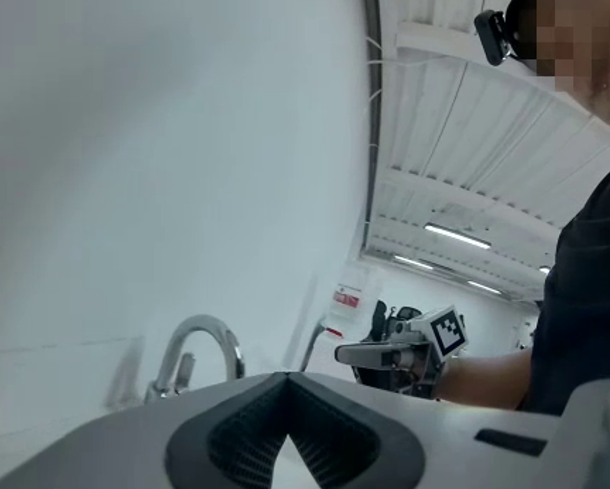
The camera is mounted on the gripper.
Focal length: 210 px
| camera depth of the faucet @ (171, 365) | 0.256 meters |
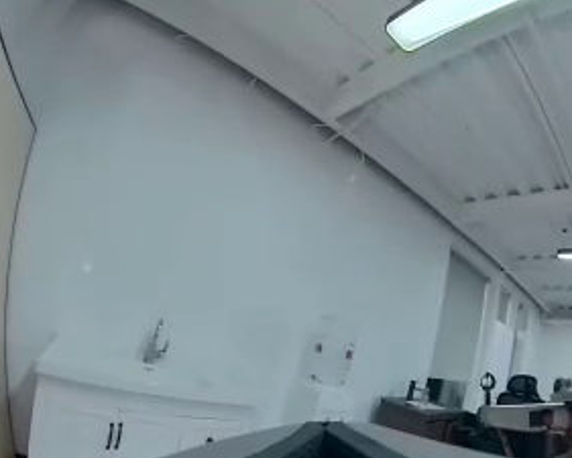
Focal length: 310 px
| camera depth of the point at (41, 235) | 1.447 meters |
